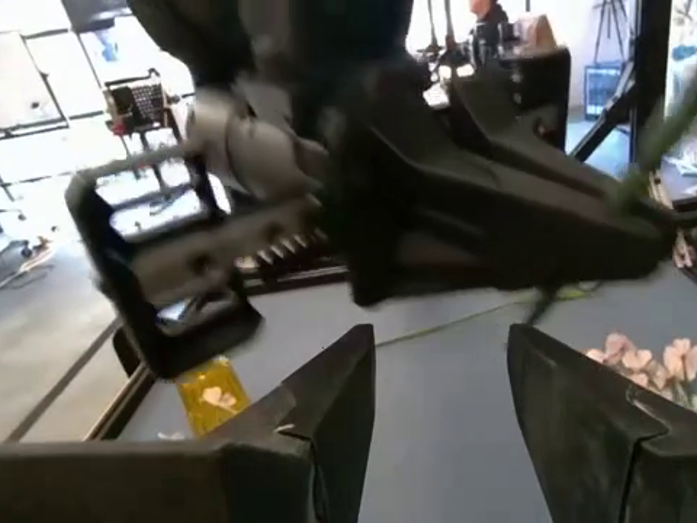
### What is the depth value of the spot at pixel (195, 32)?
The depth is 181mm.

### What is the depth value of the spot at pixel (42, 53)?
The depth is 4212mm.

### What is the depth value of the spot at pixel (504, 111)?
The depth is 143mm.

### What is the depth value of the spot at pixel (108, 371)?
The depth is 2357mm.

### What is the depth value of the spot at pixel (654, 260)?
The depth is 94mm.

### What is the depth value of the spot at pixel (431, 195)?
The depth is 120mm.

